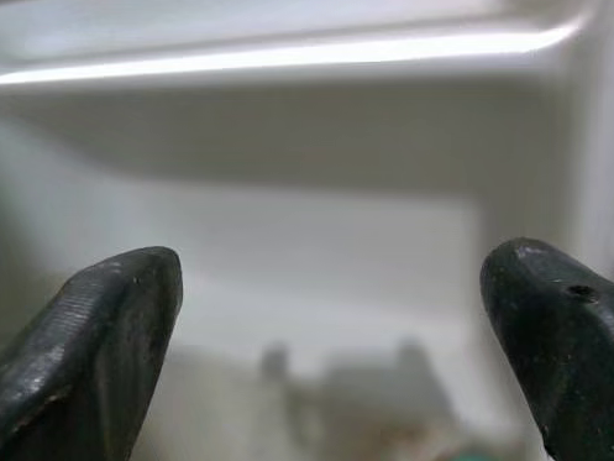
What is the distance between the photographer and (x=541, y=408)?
8.3 cm

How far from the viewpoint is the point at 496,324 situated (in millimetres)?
98

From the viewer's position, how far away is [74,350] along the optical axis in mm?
62

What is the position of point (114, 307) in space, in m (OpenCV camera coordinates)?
(-0.027, 0.011, 0.072)

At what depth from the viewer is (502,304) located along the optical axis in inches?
3.72

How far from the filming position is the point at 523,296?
3.41 inches

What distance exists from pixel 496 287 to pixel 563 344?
0.022m

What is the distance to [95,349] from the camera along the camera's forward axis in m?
0.065

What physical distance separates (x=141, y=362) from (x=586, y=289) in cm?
6.9

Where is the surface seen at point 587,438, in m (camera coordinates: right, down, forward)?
(0.040, 0.029, 0.071)

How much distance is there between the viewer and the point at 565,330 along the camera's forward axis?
0.075 metres

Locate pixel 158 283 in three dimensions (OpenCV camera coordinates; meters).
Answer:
(-0.026, 0.009, 0.089)

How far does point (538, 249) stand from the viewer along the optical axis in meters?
0.097

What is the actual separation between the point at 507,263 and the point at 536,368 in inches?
0.77

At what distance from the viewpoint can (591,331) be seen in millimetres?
70
